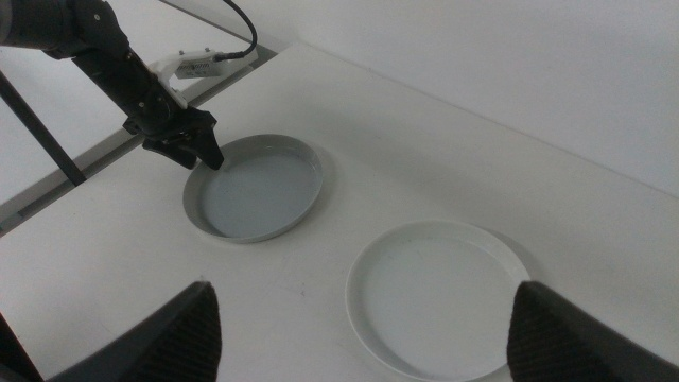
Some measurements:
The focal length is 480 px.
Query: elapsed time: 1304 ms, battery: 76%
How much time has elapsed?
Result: The elapsed time is 1304 ms.
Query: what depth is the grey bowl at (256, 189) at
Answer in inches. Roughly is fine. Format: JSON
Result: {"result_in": 25}
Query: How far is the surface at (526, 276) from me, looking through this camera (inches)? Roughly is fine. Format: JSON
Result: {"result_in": 19}
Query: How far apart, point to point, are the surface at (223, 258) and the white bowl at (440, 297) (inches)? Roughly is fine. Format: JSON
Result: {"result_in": 10}
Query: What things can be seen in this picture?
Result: Two shallow round dishes, a black robot arm, a cable, a white table, dark gripper fingers
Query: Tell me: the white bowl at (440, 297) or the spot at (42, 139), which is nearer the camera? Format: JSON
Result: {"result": "white bowl"}
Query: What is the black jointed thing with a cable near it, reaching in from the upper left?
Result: It looks like another robot arm with a black gripper.
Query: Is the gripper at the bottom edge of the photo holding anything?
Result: No, nothing
